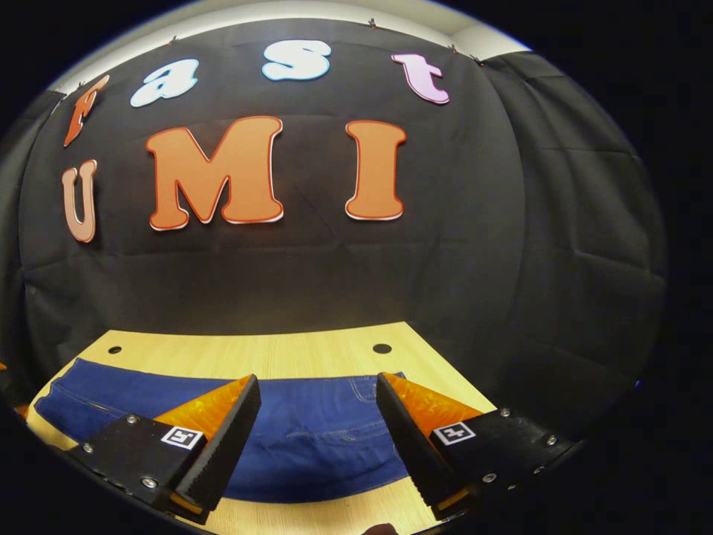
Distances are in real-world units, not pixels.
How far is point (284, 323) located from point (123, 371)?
0.446 metres

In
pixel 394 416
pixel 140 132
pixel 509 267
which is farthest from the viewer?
pixel 509 267

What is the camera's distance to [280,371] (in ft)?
1.412

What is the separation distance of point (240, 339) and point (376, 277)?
0.392 meters

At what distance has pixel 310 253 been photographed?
0.511 metres

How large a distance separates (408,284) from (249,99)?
656 millimetres

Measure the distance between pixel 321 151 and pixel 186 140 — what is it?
30.3cm

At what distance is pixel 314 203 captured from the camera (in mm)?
473

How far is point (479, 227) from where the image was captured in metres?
0.596

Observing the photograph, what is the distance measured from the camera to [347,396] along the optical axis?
0.381 m

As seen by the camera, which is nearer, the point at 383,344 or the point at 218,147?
the point at 218,147

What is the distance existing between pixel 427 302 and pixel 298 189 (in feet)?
1.606

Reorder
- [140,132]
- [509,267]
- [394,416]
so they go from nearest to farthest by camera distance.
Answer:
[394,416] < [140,132] < [509,267]

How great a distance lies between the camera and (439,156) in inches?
21.34

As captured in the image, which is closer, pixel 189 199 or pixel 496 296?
pixel 189 199

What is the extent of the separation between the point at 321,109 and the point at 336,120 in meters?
0.045

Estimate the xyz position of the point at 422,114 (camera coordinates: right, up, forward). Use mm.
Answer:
(207, 467, 500)

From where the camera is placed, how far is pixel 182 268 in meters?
0.425

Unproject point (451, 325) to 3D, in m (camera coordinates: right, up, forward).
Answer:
(0.301, -0.199, 0.678)

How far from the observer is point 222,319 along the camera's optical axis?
0.504m

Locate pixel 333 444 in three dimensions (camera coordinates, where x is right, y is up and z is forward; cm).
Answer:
(-1.6, -30.4, 26.4)

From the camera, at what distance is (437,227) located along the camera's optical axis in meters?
0.597
